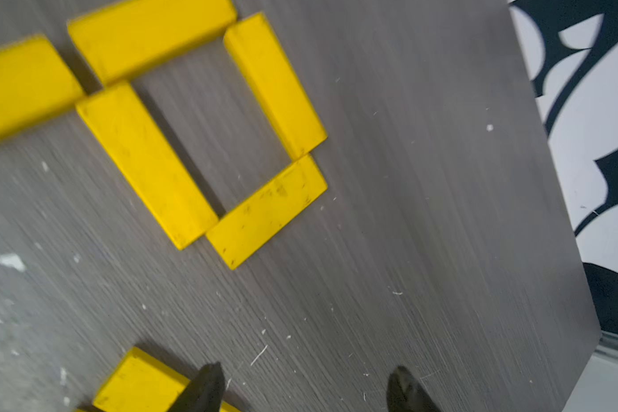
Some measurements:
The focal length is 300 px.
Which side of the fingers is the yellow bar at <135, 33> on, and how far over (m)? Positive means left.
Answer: 0.106
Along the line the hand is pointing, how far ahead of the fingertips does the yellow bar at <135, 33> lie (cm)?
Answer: 13.1
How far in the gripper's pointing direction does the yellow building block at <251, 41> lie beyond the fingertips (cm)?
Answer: 16.1
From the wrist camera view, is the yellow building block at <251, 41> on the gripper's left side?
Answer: Yep
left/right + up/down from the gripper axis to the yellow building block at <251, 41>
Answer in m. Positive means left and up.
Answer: (0.047, 0.092)
